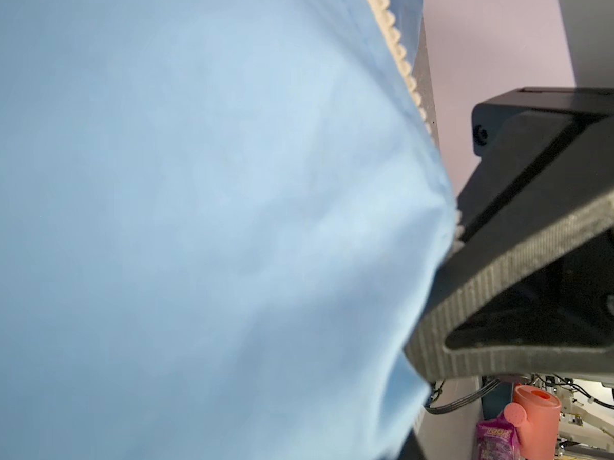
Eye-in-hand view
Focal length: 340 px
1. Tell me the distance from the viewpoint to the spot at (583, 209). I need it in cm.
It's about 6.6cm away.
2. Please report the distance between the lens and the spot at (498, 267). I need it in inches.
I'd estimate 2.8in.
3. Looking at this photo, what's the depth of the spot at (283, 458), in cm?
About 6.6cm.
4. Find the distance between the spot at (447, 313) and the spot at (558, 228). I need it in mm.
About 29mm.
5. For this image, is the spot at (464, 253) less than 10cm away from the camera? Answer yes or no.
Yes
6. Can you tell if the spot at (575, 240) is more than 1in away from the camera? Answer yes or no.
Yes
